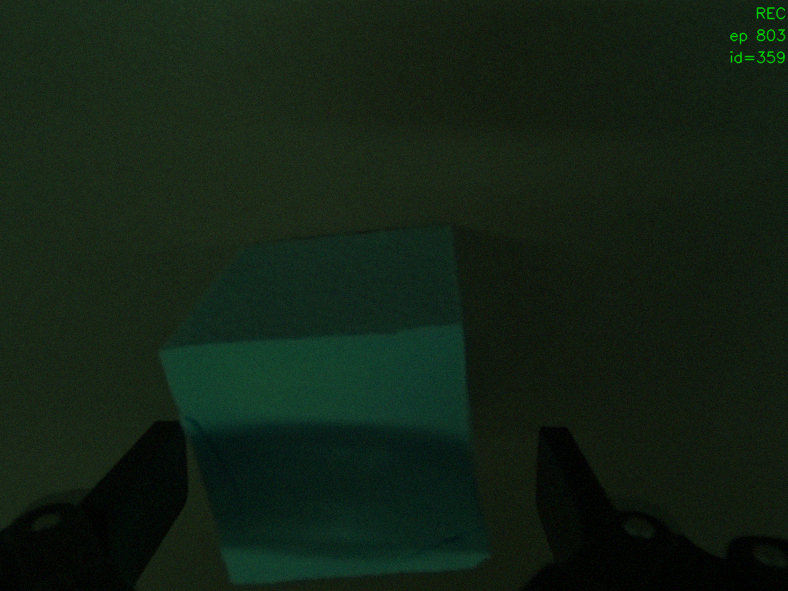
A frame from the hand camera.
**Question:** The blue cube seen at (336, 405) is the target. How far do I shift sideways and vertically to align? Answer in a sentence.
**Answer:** Relative to where the gripper currently aims, the blue cube seen at (336, 405) lies 0.1 cm to the left and 3.5 cm up.

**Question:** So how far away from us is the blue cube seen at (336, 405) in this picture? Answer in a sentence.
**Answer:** The blue cube seen at (336, 405) is at a depth of 11.1 cm.

